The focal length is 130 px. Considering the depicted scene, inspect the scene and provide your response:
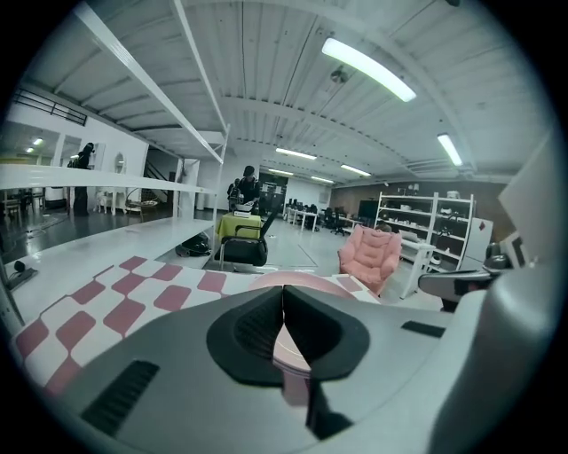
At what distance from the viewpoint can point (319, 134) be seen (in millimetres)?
3004

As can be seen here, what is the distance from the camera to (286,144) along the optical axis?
3.904m

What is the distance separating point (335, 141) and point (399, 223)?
3240 mm

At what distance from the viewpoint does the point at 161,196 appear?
3601mm

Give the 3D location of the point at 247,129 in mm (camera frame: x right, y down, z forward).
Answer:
(-964, -2589, 3225)

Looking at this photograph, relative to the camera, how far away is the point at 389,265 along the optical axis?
104.9 cm

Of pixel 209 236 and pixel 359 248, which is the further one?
pixel 209 236

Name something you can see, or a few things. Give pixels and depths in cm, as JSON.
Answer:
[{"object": "plate", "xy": [305, 278], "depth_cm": 33.3}]

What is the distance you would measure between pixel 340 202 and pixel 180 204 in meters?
5.806

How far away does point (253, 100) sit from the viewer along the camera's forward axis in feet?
6.528

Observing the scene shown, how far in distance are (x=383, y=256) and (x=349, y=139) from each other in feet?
9.896

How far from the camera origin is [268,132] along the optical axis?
3.306 meters

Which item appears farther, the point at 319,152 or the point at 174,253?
the point at 319,152

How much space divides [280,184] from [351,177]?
3.070 m

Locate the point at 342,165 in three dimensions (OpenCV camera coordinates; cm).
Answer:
(203.0, -194.2, 409.2)

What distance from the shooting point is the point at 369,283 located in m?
1.062

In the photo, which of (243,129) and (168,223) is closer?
(168,223)

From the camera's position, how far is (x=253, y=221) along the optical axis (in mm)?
2113
